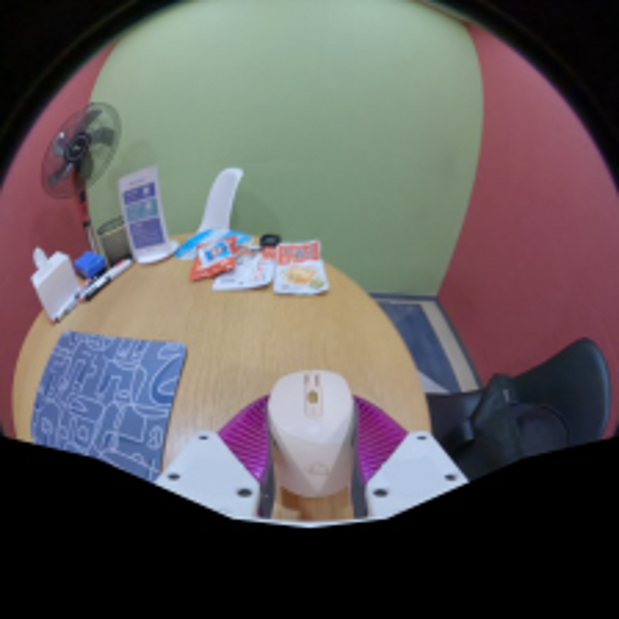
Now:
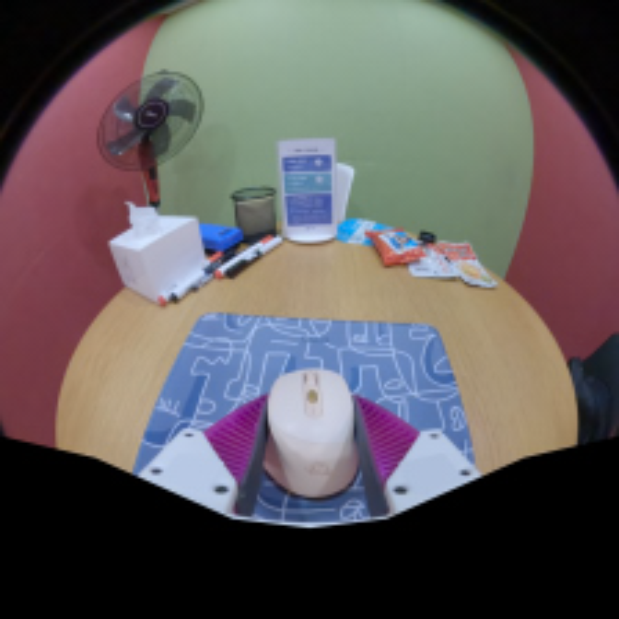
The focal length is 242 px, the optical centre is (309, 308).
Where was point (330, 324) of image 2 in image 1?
[113, 340]
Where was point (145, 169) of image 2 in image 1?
[76, 194]
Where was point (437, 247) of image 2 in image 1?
[272, 251]
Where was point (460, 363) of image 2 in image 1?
[191, 387]
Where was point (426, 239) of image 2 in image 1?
[268, 243]
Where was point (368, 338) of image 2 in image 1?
[128, 353]
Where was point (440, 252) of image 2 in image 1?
[269, 257]
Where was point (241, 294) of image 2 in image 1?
[86, 315]
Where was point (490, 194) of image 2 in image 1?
[422, 183]
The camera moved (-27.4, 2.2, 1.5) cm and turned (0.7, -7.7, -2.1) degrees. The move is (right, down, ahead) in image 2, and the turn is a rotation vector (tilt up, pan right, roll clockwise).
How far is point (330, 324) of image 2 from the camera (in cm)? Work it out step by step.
Same point in image 1: (113, 340)
Lens distortion: too large to triangulate
Depth by eye ≈ 28.2 cm
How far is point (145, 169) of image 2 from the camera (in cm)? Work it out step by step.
Same point in image 1: (76, 194)
Lens distortion: too large to triangulate
Depth by eye ≈ 66.5 cm
